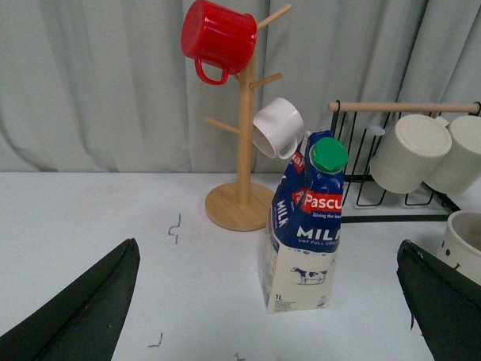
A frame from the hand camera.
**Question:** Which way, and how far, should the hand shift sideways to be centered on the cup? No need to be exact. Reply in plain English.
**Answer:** Best guess: 10 in right.

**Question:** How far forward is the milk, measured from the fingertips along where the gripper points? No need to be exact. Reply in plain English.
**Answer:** Still 6 in.

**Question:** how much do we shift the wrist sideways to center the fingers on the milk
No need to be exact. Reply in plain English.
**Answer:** It comes to 2 in right.

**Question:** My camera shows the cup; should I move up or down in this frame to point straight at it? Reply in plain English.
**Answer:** The gripper should go down.

